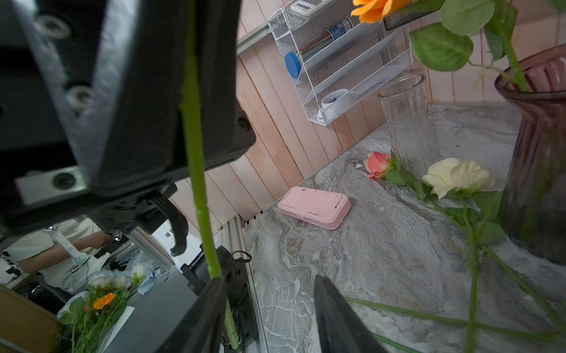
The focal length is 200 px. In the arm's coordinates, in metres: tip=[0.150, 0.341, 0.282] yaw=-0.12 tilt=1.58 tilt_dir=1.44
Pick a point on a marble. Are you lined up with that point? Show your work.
Marble: pixel (393, 258)
Spot straight below the gripper: (273, 286)
Gap right in the picture ~ 0.089 m
Gap up in the picture ~ 0.188 m
Picture right, in the arm's axes = (cos(yaw), sin(yaw)) = (cos(-0.12), sin(-0.12)) = (0.993, -0.120)
Picture up, in the arm's axes = (-sin(yaw), cos(yaw)) = (0.120, 0.993)
Move = gap right * picture right + gap up * picture up = 0.089 * (0.993, -0.120) + 0.188 * (0.120, 0.993) = (0.111, 0.176) m
New position = tip + move = (0.150, 0.341) + (0.111, 0.176) = (0.261, 0.517) m
Distance to move = sqrt(0.111**2 + 0.176**2) = 0.208 m
Lined up (within 0.02 m)? 0.208 >= 0.02, so no
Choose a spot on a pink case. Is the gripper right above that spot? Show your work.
Pink case: pixel (321, 207)
Spot straight below the gripper: (273, 286)
Gap right in the picture ~ 0.005 m
Gap up in the picture ~ 0.344 m
Picture right, in the arm's axes = (cos(yaw), sin(yaw)) = (cos(-0.12), sin(-0.12)) = (0.993, -0.120)
Picture up, in the arm's axes = (-sin(yaw), cos(yaw)) = (0.120, 0.993)
Move = gap right * picture right + gap up * picture up = 0.005 * (0.993, -0.120) + 0.344 * (0.120, 0.993) = (0.046, 0.341) m
New position = tip + move = (0.150, 0.341) + (0.046, 0.341) = (0.196, 0.682) m
Distance to move = sqrt(0.046**2 + 0.341**2) = 0.344 m
Lined up (within 0.02 m)? 0.344 >= 0.02, so no
